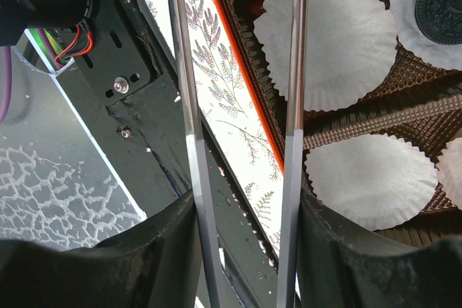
Prompt: Should the camera swing right or left to bring the white paper liner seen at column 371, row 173 toward the centre of the view?
Response: right

Prompt: Hit the white paper liner from its right side, as seen in the image: would it move toward the picture's middle?
Response: yes

